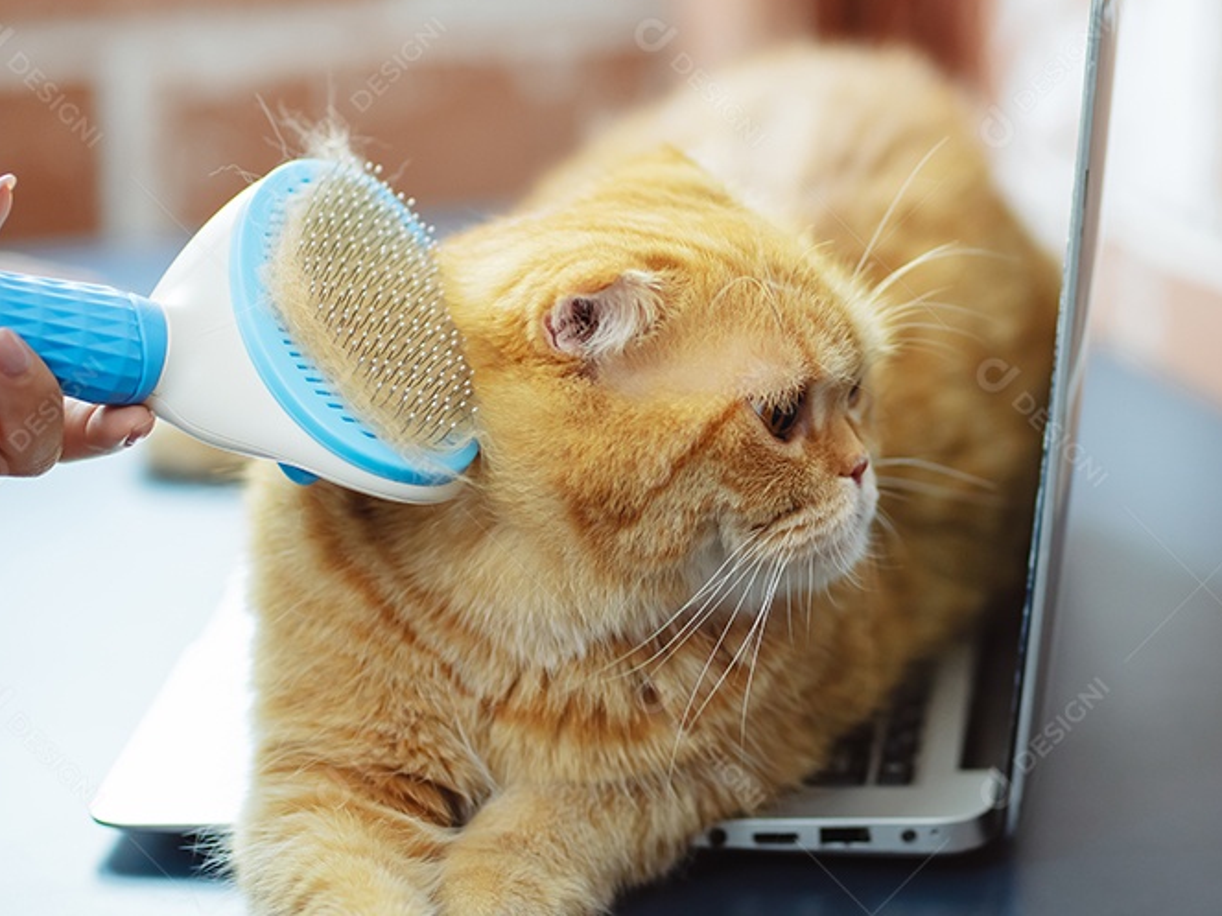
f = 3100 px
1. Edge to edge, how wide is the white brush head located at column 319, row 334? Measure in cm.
10.1 cm
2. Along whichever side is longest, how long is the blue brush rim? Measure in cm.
8.8 cm
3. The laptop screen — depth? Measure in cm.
89.9 cm
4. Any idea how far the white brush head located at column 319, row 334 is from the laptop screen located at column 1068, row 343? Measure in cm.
21.4 cm
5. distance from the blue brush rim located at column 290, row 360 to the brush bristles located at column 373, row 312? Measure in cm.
3.1 cm
